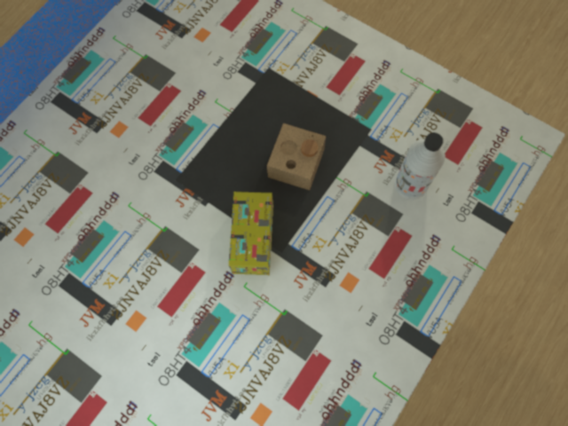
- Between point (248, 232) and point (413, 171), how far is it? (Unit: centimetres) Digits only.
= 31.7
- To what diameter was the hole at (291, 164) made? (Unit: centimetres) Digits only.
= 2.0
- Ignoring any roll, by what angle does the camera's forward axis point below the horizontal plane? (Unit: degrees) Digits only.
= 71
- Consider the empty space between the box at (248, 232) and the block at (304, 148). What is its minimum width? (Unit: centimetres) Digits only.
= 5.6
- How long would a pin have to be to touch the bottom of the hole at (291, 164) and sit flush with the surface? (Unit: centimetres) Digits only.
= 1.9
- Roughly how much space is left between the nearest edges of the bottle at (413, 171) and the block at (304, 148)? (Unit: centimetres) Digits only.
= 15.7
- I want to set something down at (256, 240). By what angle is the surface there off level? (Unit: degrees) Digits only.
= 0
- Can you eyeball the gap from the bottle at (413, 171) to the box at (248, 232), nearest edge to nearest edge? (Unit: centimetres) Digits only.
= 24.9
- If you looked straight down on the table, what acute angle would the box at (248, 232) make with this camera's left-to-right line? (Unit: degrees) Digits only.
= 88
